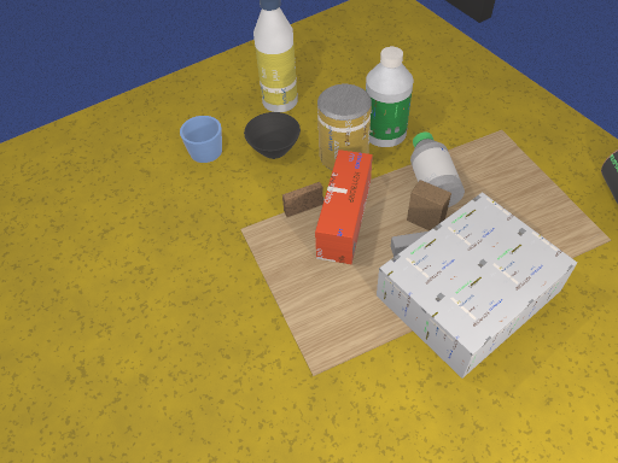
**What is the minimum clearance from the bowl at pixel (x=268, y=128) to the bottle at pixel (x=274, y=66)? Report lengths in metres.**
approximately 0.044 meters

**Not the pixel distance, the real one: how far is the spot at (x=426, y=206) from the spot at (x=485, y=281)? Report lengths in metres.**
approximately 0.138 meters

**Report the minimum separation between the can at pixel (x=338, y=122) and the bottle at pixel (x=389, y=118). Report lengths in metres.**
approximately 0.013 meters

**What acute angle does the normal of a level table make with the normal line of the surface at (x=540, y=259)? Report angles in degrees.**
approximately 0°

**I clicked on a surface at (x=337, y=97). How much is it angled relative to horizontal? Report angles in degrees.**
approximately 0°

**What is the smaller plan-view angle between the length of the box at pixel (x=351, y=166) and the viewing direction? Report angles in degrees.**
approximately 16°

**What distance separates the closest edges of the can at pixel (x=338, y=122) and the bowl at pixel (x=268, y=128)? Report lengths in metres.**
approximately 0.028 meters

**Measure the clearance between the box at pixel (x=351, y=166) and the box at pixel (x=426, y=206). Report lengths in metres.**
approximately 0.060 meters

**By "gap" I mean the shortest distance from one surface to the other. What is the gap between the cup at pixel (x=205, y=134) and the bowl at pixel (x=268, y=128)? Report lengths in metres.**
approximately 0.034 meters

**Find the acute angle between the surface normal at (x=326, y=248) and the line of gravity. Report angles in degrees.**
approximately 90°

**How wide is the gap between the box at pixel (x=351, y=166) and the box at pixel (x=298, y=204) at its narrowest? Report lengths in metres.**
approximately 0.011 meters

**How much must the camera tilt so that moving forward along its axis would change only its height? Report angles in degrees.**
approximately 37°

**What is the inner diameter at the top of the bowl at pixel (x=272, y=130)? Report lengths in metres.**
approximately 0.080 meters

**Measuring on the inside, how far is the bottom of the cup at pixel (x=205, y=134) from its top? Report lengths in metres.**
approximately 0.041 meters

